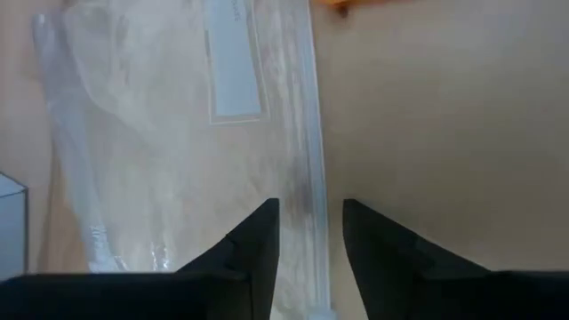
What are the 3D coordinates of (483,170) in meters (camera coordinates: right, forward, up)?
(0.052, 0.076, -0.002)

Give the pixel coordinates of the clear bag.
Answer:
(178, 133)

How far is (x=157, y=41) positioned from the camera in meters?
0.12

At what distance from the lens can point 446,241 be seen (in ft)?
0.28

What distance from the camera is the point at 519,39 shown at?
68 mm

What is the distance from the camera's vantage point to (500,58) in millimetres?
70

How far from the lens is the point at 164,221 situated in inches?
5.30

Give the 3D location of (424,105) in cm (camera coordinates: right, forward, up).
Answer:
(3.8, 7.9, 1.6)

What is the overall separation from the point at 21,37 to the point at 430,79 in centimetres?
19.4

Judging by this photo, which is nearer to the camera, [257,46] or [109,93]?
[257,46]

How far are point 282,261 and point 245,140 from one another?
0.05m

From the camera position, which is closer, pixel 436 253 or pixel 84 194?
pixel 436 253

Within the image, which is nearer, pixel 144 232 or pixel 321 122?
pixel 321 122

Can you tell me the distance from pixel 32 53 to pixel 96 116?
0.171 ft

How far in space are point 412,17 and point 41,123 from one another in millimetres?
188

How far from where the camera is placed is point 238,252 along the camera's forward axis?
0.06m

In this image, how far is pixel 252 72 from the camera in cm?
10.3

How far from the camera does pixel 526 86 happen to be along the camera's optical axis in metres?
0.07
